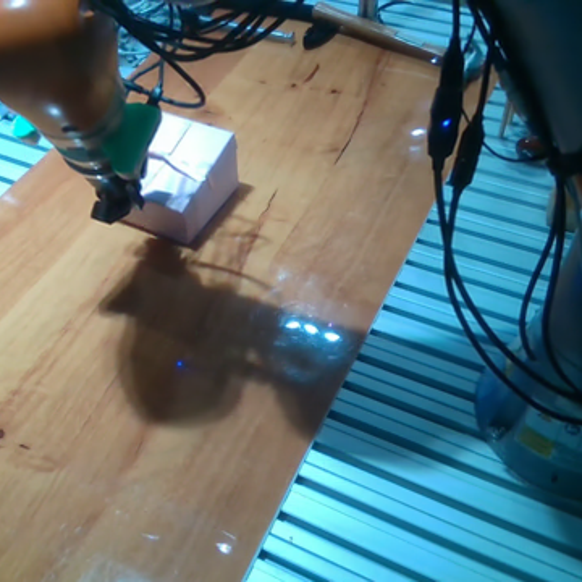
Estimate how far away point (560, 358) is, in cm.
68.3
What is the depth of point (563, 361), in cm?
68.1
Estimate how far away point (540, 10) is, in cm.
46.9
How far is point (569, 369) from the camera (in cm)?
67.8
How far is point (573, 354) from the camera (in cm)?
67.3
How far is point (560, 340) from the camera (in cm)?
68.2
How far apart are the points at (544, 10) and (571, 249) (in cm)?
28.2
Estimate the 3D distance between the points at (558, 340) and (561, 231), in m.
0.105
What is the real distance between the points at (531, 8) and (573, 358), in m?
0.333
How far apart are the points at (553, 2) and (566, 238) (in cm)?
28.8
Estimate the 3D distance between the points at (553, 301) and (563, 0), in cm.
31.3
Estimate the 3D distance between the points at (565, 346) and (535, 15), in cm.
32.2
